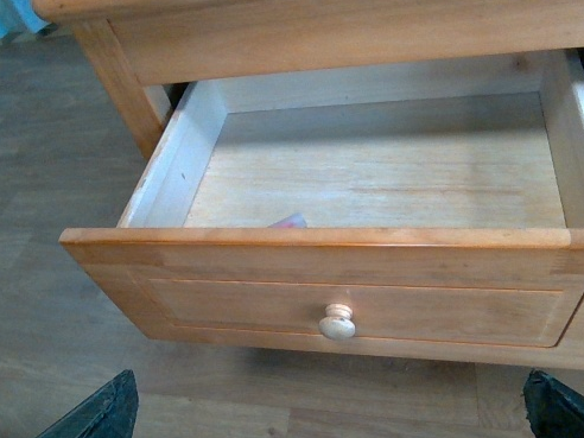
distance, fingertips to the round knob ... 8.6 inches
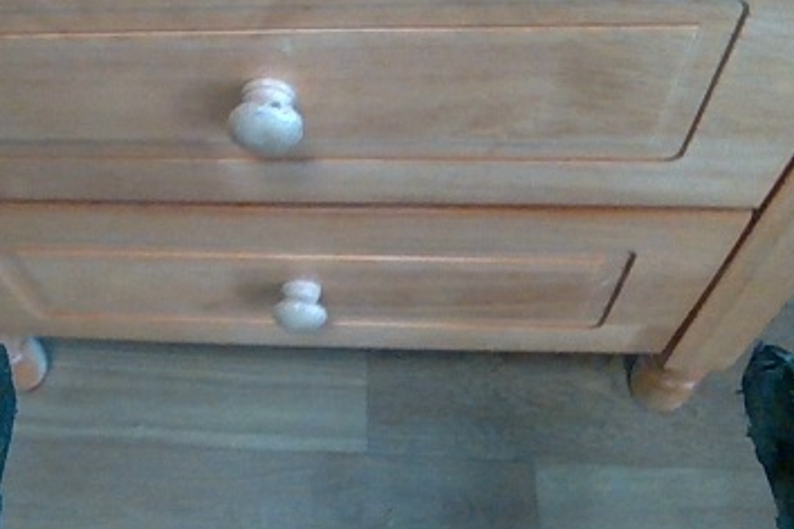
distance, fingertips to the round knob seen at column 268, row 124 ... 7.5 inches
